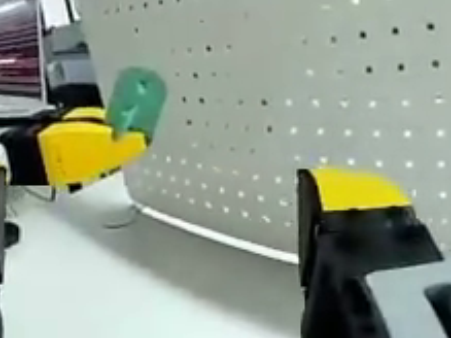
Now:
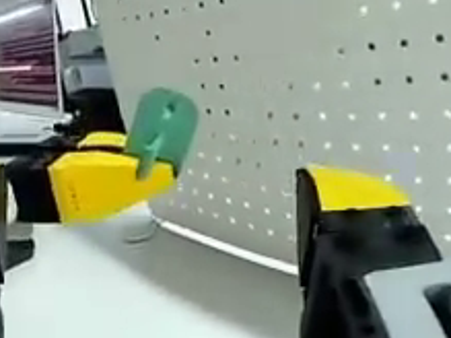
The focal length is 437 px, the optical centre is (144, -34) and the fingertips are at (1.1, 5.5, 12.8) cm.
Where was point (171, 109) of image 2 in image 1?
[144, 86]
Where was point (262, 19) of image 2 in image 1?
[233, 13]
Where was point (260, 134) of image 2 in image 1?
[232, 121]
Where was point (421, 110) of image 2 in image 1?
[382, 98]
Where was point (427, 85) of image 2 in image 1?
[388, 75]
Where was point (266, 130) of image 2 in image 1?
[237, 117]
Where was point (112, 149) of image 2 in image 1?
[92, 120]
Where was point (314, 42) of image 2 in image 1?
[281, 34]
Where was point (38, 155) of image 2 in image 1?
[28, 125]
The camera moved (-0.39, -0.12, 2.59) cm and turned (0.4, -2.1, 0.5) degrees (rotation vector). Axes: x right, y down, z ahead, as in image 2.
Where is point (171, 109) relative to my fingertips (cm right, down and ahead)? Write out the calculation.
Match in image 1: (144, 86)
Lens distortion: too large to triangulate
Estimated depth ≈ 17.0 cm
Right of the camera ≈ 1.1 cm
Down from the camera ≈ 5.8 cm
Offset = (right, down, depth) − fingertips = (1.1, 5.8, 17.0) − (1.1, 5.5, 12.8) = (0.0, 0.3, 4.2) cm
Between the fingers? no
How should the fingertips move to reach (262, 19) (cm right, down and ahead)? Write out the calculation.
Match in image 1: (233, 13)
Lens distortion: too large to triangulate
Estimated depth ≈ 33.8 cm
Right of the camera ≈ 9.4 cm
Down from the camera ≈ 4.2 cm
Offset = (right, down, depth) − fingertips = (9.4, 4.2, 33.8) − (1.1, 5.5, 12.8) = (8.3, -1.3, 21.0) cm
Between the fingers? no
